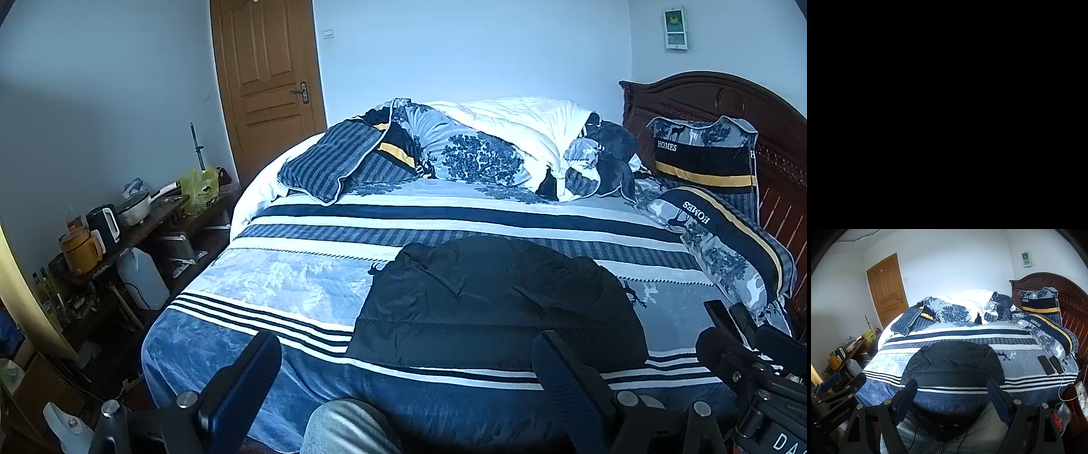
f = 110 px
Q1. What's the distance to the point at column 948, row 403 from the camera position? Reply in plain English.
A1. The distance between the camera and the point at column 948, row 403 comes out to 46.9 centimetres.

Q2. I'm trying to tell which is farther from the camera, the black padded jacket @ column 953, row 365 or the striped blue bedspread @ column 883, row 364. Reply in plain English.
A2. Checking the black padded jacket @ column 953, row 365 against the striped blue bedspread @ column 883, row 364, the farther from the camera turns out to be the striped blue bedspread.

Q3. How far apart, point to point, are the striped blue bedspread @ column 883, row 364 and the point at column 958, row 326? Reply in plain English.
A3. The direct distance between the striped blue bedspread @ column 883, row 364 and the point at column 958, row 326 works out to 80.0 centimetres.

